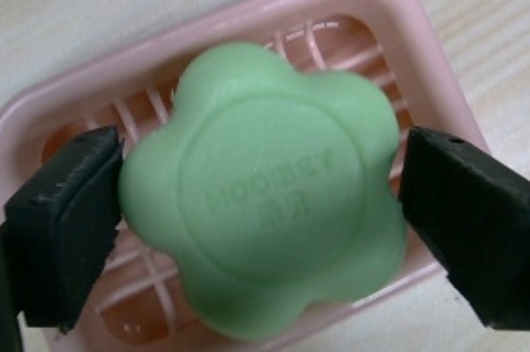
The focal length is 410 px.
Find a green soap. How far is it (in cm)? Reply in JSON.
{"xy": [257, 196], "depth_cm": 7.5}
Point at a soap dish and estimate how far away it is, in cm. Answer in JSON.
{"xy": [342, 19], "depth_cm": 13.5}
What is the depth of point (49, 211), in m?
0.064
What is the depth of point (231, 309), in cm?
7.9
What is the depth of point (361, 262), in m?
0.078
